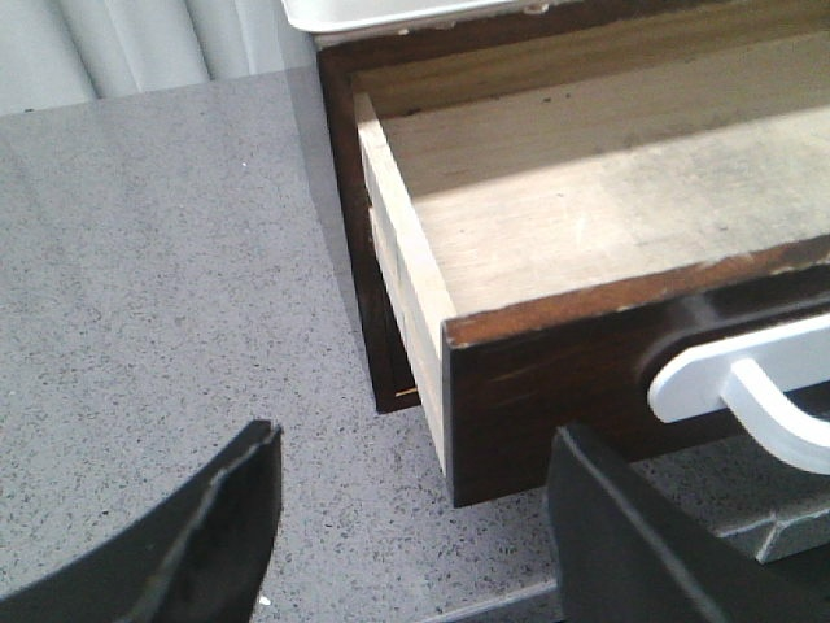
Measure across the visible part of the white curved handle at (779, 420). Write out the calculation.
True size ≈ 1.4 cm
Opposite edges: (760, 444), (793, 404)
Size in pixels = sqrt((793 - 760)^2 + (444 - 404)^2) = 52 px
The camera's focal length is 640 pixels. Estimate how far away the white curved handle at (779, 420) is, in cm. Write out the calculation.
Distance = focal length * true size / size in pixels = 640 * 1.4 / 52 = 17.2 cm
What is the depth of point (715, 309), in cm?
16.4
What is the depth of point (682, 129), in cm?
32.8
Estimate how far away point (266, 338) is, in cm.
42.3
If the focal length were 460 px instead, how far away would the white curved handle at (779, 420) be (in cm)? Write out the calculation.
Distance = focal length * true size / size in pixels = 460 * 1.4 / 52 = 12.4 cm
